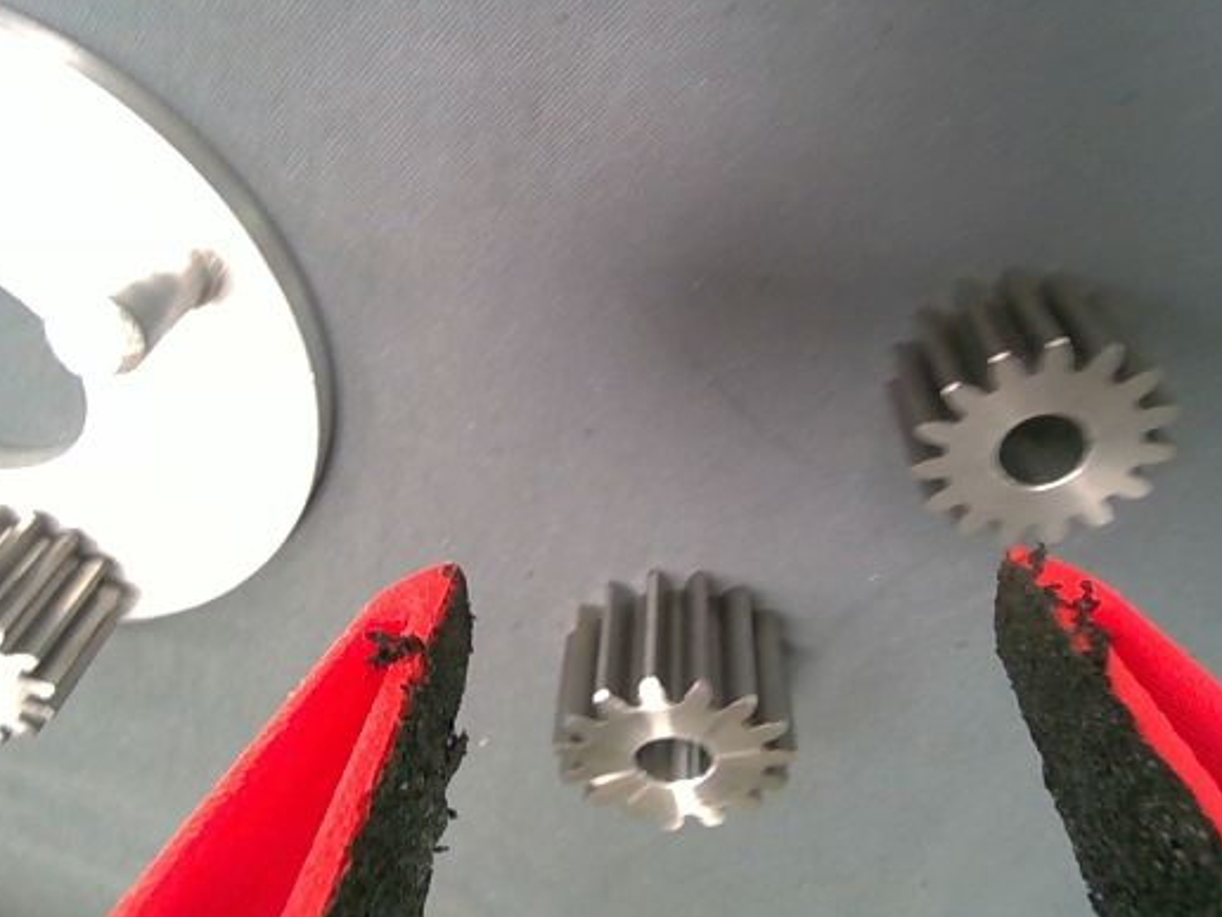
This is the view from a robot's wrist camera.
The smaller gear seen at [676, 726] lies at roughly 0.186 m from the camera.
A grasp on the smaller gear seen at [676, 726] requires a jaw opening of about 0.048 m.
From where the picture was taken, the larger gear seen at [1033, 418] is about 0.159 m away.
